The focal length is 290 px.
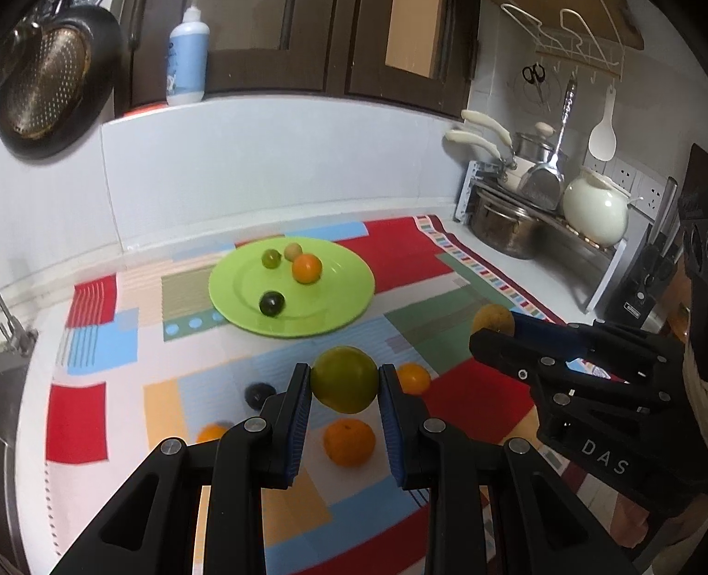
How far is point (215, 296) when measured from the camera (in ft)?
1.033

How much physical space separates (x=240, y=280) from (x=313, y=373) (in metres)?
0.297

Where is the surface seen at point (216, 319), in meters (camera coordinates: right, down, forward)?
(-0.165, 0.037, 0.311)

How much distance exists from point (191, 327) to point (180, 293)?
0.073 m

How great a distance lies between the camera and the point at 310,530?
0.489 ft

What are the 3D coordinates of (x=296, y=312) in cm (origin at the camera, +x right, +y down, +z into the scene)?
(-6.8, 3.0, 33.5)

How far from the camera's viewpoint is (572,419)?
0.067 meters

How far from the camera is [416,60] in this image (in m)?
0.469

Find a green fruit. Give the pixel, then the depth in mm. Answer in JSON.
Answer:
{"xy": [344, 379], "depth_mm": 102}

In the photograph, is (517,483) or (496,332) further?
(496,332)

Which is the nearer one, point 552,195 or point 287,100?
point 287,100

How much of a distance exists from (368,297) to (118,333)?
32.6 centimetres

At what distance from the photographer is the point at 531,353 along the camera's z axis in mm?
113

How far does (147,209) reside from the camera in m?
0.328

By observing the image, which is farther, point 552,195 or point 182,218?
point 552,195

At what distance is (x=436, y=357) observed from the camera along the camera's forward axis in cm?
30.9

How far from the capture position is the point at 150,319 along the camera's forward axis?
0.291 m

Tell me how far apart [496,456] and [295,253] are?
0.385 m
